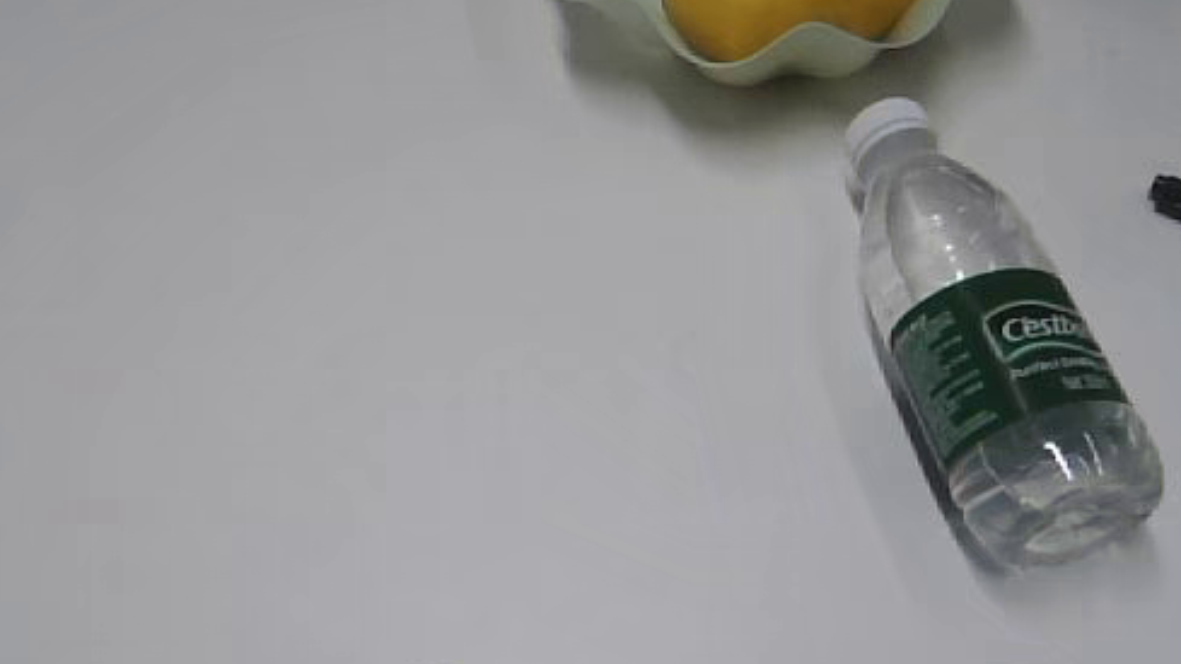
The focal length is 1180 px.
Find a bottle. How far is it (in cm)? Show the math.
Pixel: (1042, 447)
Opposite edges: (892, 378), (1061, 284)
Size in pixels = √((1061 − 892)² + (378 − 284)²) = 193 px
Real size ≈ 5.9 cm
Depth = focal length × real size ÷ size in pixels = 1180 × 5.9 ÷ 193 = 36.1 cm
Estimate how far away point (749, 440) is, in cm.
39.8
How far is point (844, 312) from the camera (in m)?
0.428
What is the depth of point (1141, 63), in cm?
50.0
